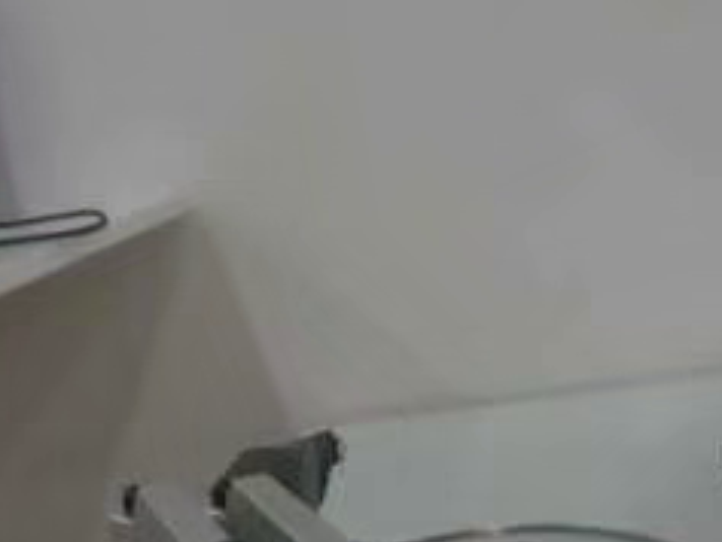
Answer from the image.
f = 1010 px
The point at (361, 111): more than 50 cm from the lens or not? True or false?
True
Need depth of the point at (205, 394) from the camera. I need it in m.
About 0.869 m
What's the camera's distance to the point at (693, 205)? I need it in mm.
About 720 mm
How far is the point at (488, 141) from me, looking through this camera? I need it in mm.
About 754 mm
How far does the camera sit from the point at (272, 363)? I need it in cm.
About 84.6 cm
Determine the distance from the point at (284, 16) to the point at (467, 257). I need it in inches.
About 9.2 in
